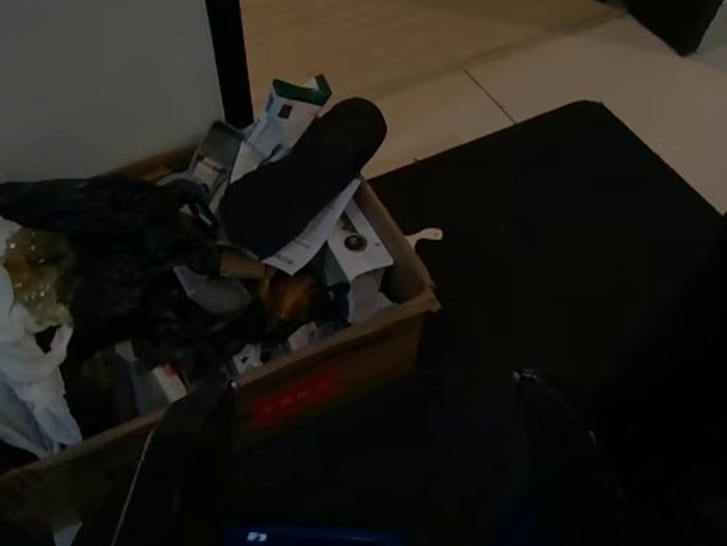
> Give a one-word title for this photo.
Clutter
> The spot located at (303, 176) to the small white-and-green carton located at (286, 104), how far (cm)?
Somewhere around 7.3 centimeters.
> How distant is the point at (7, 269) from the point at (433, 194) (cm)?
Roughly 56.1 centimeters in a straight line.
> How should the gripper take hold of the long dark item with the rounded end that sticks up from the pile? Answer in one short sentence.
Grip it near its raised, rounded end and lift it slowly so the papers around it don't spill.
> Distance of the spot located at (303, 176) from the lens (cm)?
70.3 centimeters.
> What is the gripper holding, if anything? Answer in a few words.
Nothing
